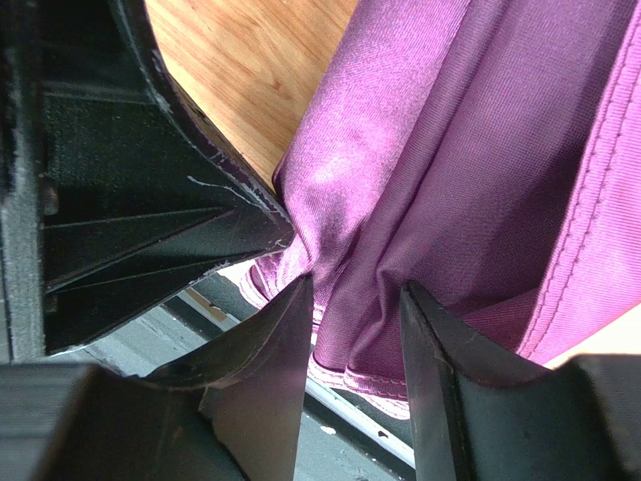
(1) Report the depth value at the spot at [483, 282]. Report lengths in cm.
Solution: 12.7 cm.
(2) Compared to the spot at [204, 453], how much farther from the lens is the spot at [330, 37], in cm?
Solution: 6.1 cm.
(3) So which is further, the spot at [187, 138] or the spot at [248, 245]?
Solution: The spot at [248, 245].
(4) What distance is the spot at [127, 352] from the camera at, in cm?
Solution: 23.0 cm.
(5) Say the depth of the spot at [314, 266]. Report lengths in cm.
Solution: 14.6 cm.
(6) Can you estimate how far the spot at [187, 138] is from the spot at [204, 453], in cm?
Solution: 5.6 cm.
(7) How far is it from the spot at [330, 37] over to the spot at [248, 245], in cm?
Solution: 6.6 cm.
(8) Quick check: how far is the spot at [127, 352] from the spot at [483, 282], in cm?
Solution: 18.6 cm.
